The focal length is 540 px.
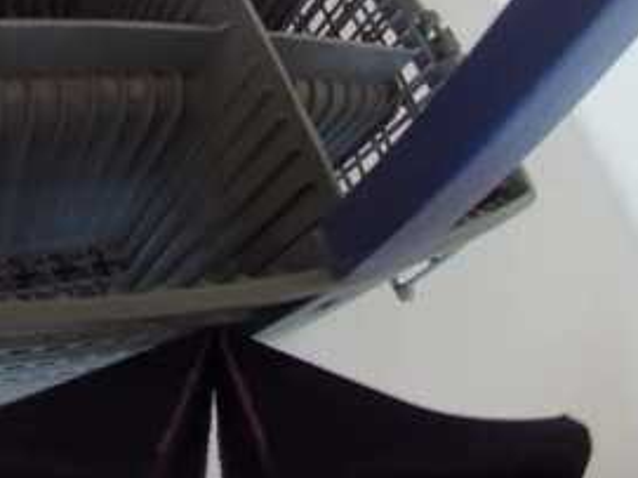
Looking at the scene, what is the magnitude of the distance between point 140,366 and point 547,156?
46.6 centimetres

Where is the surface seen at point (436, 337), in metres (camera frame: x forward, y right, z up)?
(0.271, 0.062, -0.051)

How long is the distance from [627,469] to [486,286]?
0.206 meters

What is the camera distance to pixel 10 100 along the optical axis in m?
0.106

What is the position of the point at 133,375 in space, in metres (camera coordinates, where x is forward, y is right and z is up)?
(0.069, -0.025, -0.019)

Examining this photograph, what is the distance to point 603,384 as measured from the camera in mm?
357

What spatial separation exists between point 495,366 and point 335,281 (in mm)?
218

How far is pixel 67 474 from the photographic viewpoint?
0.118 ft

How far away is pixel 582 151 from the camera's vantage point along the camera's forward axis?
531mm

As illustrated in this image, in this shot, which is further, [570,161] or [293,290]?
[570,161]

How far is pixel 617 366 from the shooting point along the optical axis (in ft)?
1.256

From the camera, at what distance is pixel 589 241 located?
17.30 inches

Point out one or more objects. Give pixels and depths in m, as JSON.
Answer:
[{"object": "basket wall", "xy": [78, 109], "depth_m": 0.116}]

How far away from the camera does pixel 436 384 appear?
0.257 metres

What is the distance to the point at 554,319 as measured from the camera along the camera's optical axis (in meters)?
0.348

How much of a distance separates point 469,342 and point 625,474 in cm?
20.3
